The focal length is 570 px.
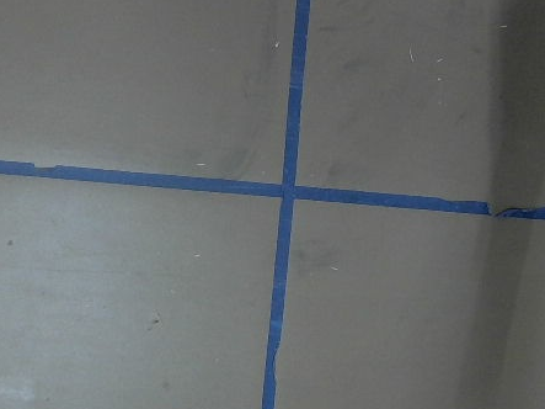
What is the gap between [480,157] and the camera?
425 millimetres

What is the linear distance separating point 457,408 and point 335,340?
4.49 inches

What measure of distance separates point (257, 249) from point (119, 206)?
0.108 m

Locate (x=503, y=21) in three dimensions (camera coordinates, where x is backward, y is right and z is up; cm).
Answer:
(-41.5, 16.8, 13.2)

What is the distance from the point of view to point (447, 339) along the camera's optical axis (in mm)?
440

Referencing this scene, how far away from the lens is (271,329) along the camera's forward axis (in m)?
0.442

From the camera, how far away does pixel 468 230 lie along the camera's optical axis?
431 mm

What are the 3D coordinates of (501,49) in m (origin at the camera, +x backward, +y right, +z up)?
(-0.417, 0.167, 0.113)

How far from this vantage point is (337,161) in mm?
428

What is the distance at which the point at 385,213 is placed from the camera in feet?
1.414

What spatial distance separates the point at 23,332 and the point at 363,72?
1.069 ft

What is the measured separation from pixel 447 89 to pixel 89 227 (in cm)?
28.6

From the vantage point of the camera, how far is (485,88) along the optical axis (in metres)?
0.420

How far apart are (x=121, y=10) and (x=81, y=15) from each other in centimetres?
2.8

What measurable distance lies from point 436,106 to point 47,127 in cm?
28.7

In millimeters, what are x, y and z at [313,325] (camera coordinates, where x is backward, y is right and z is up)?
(-441, 32, -95)

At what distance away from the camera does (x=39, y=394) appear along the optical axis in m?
0.451

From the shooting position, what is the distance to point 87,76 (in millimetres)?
424
